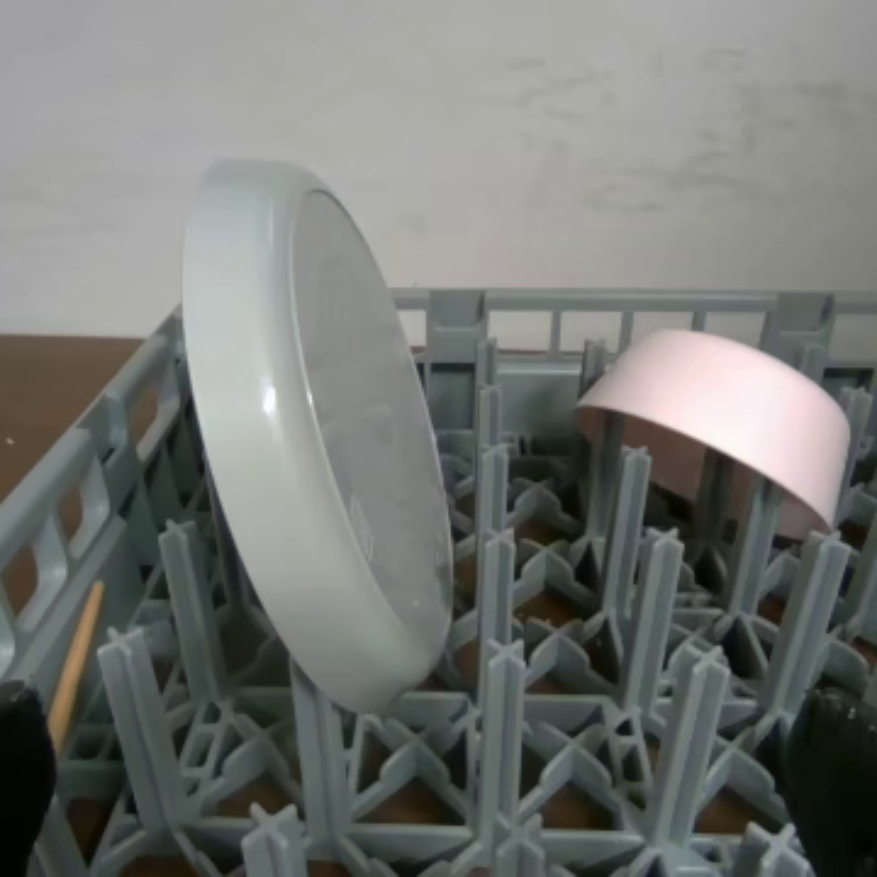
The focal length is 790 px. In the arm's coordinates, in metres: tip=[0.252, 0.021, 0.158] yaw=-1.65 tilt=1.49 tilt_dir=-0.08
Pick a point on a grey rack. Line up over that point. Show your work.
Grey rack: at (654, 629)
Where the gripper would land: below the image
Offset right in the image ≈ 0.077 m
Offset up in the image ≈ 0.142 m
Image right, in the arm's axes = (cos(yaw), sin(yaw)) = (cos(-1.65), sin(-1.65)) = (-0.079, -0.997)
Image up, in the arm's axes = (-sin(yaw), cos(yaw)) = (0.997, -0.079)
Move = offset right · image right + offset up · image up = 0.077 · (-0.079, -0.997) + 0.142 · (0.997, -0.079) = (0.135, -0.088) m
Target = tip + move = (0.252, 0.021) + (0.135, -0.088) = (0.387, -0.067) m
Distance to move = √(0.135² + (-0.088)²) = 0.161 m
Lined up already (within 0.02 m)? 0.161 ≥ 0.02, so no
